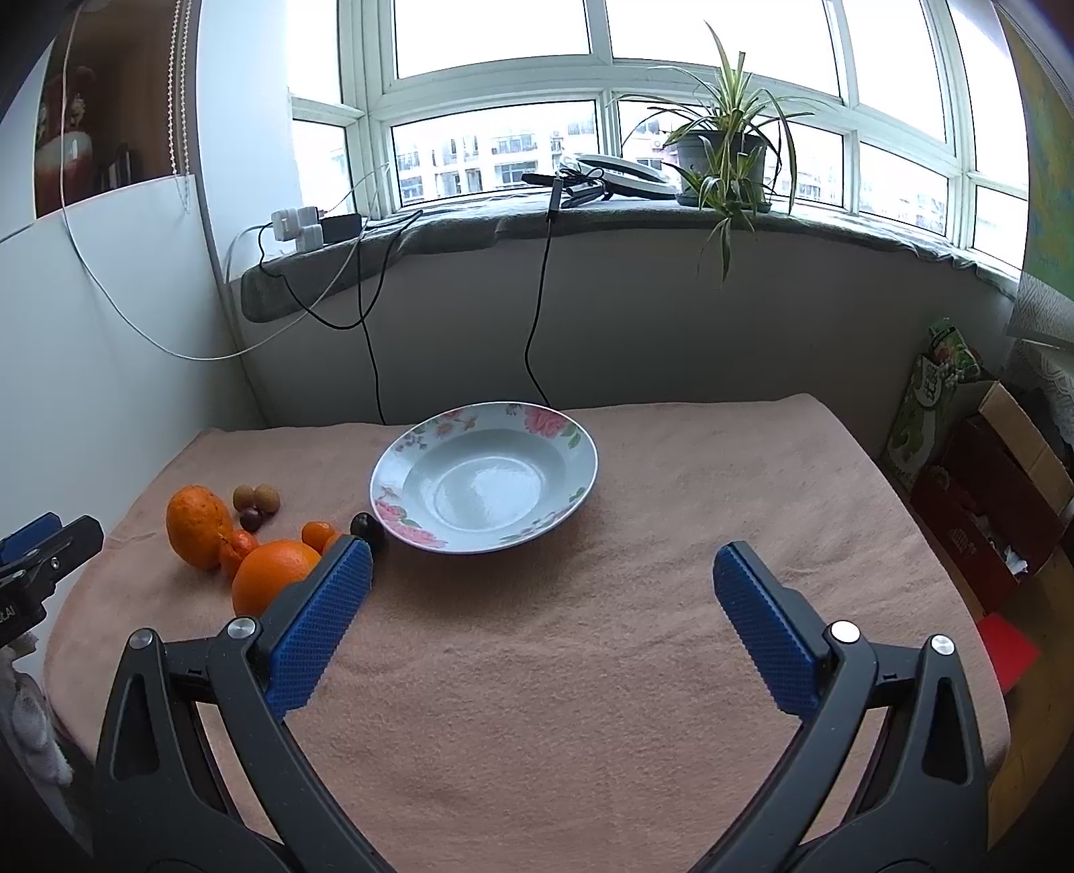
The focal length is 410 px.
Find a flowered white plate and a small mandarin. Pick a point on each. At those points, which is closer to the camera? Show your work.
Flowered white plate: pixel (576, 463), depth ~ 31.8 cm
Small mandarin: pixel (317, 533), depth ~ 28.1 cm
Compare the depths: 28.1 < 31.8
Answer: small mandarin
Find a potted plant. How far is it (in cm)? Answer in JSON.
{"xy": [722, 155], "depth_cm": 35.5}
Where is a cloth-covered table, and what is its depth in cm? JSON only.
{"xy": [604, 704], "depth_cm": 17.7}
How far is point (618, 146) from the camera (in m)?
1.012
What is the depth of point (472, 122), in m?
0.997
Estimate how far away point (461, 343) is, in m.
0.530
